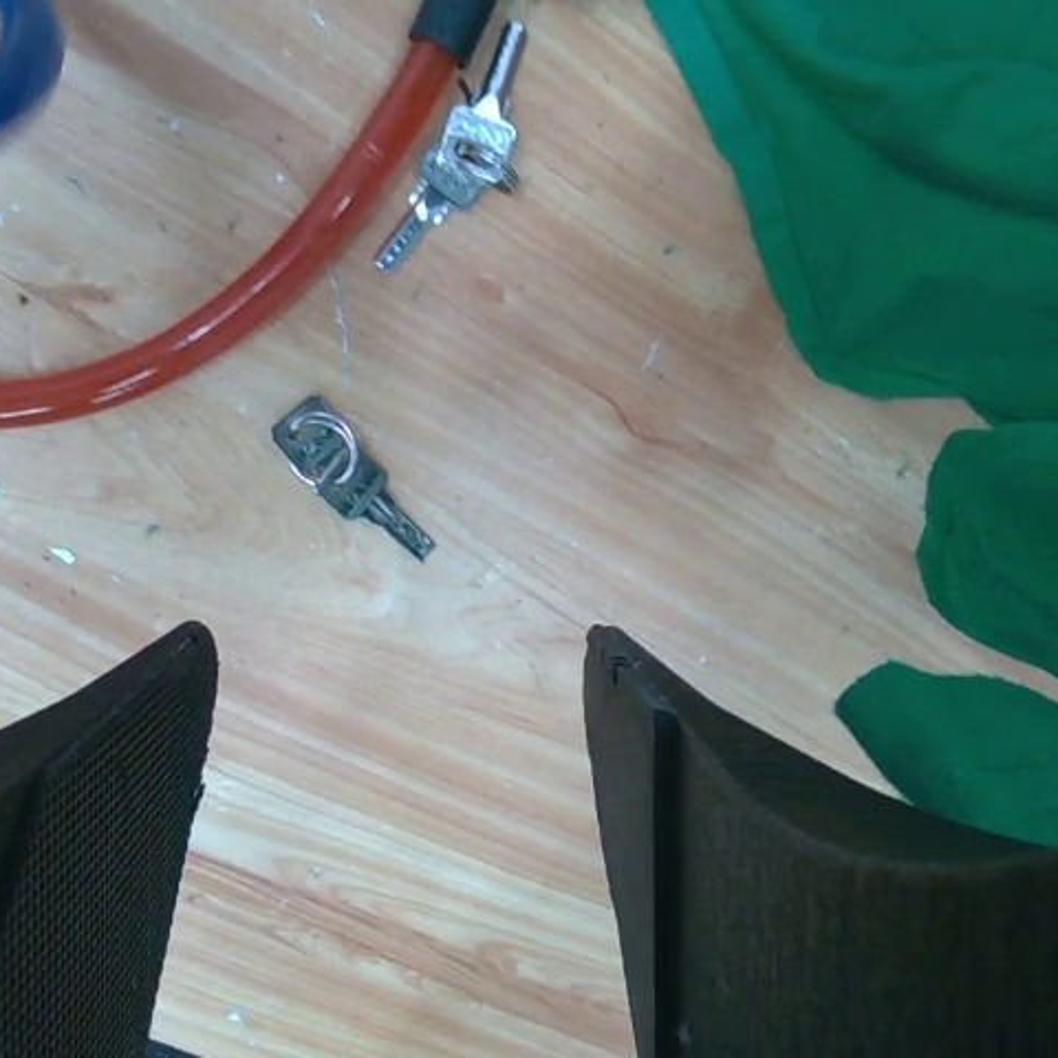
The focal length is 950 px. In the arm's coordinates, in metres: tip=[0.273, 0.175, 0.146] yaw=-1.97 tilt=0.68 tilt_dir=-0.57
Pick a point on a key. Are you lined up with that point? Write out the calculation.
Key: pixel (353, 479)
Going straight down, the gripper lands at: (356, 506)
Gap right in the picture ≈ 0.000 m
Gap up in the picture ≈ 0.009 m
Picture right, in the arm's axes = (cos(yaw), sin(yaw)) = (cos(-1.97), sin(-1.97)) = (-0.389, -0.921)
Picture up, in the arm's axes = (-sin(yaw), cos(yaw)) = (0.921, -0.389)
Move = gap right * picture right + gap up * picture up = 0.000 * (-0.389, -0.921) + 0.009 * (0.921, -0.389) = (0.008, -0.004) m
Goal = tip + move = (0.273, 0.175) + (0.008, -0.004) = (0.281, 0.171) m
Length of the move = sqrt(0.008^2 + (-0.004)^2) = 0.009 m
Lined up (within 0.02 m)? 0.009 < 0.02, so yes
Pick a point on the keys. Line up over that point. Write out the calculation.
Keys: pixel (461, 159)
Going straight down, the gripper lands at: (356, 506)
Gap right in the picture ≈ 0.029 m
Gap up in the picture ≈ 0.094 m
Picture right, in the arm's axes = (cos(yaw), sin(yaw)) = (cos(-1.97), sin(-1.97)) = (-0.389, -0.921)
Picture up, in the arm's axes = (-sin(yaw), cos(yaw)) = (0.921, -0.389)
Move = gap right * picture right + gap up * picture up = 0.029 * (-0.389, -0.921) + 0.094 * (0.921, -0.389) = (0.075, -0.063) m
Goal = tip + move = (0.273, 0.175) + (0.075, -0.063) = (0.348, 0.112) m
Length of the move = sqrt(0.075^2 + (-0.063)^2) = 0.098 m
Lined up to begin with (within 0.02 m)? 0.098 >= 0.02, so no
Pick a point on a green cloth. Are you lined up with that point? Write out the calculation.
Green cloth: pixel (1056, 265)
Going straight down, the gripper lands at: (356, 506)
Gap right in the picture ≈ 0.198 m
Gap up in the picture ≈ 0.069 m
Picture right, in the arm's axes = (cos(yaw), sin(yaw)) = (cos(-1.97), sin(-1.97)) = (-0.389, -0.921)
Picture up, in the arm's axes = (-sin(yaw), cos(yaw)) = (0.921, -0.389)
Move = gap right * picture right + gap up * picture up = 0.198 * (-0.389, -0.921) + 0.069 * (0.921, -0.389) = (-0.013, -0.209) m
Goal = tip + move = (0.273, 0.175) + (-0.013, -0.209) = (0.260, -0.034) m
Length of the move = sqrt((-0.013)^2 + (-0.209)^2) = 0.209 m
Lined up (within 0.02 m)? 0.209 >= 0.02, so no
